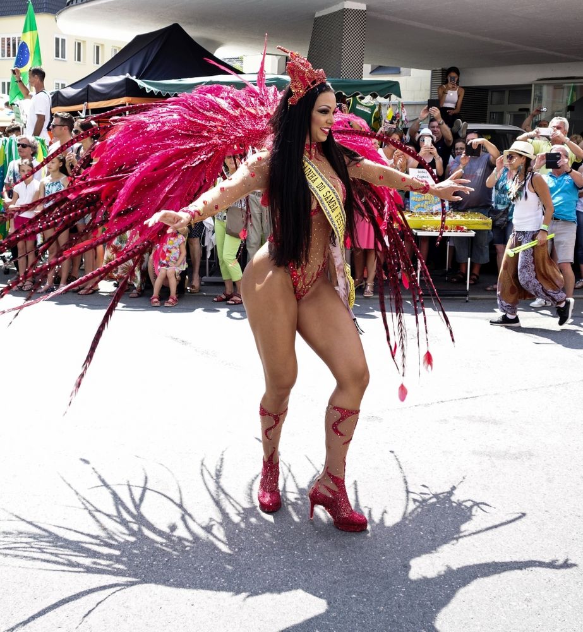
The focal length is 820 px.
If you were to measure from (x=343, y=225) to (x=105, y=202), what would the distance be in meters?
1.06

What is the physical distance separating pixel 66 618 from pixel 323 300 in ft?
5.22

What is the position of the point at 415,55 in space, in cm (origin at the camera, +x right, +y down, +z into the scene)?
(284, -594, 1859)

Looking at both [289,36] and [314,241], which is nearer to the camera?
[314,241]

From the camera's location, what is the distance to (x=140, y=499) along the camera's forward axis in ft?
12.2

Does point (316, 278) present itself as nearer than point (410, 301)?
Yes

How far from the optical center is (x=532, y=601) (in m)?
2.90

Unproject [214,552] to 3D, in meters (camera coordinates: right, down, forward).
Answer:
(-0.30, 0.93, 3.22)

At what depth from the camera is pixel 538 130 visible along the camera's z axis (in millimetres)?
8977

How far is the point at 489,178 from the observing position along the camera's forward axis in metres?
9.34

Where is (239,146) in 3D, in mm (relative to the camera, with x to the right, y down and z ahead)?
(-241, -775, 3744)

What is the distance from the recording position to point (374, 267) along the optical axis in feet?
31.9

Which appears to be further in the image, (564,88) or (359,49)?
(564,88)

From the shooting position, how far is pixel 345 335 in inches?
134

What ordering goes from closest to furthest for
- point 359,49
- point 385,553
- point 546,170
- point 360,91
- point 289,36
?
point 385,553, point 546,170, point 360,91, point 359,49, point 289,36

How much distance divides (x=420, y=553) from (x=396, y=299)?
1.32m

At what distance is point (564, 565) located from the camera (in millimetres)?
3168

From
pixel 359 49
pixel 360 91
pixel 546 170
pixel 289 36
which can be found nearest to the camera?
pixel 546 170

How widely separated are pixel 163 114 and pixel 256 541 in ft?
6.34

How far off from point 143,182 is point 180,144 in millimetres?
241

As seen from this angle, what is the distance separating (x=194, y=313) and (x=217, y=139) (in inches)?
196

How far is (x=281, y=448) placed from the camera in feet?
14.5

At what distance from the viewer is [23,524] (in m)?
3.41
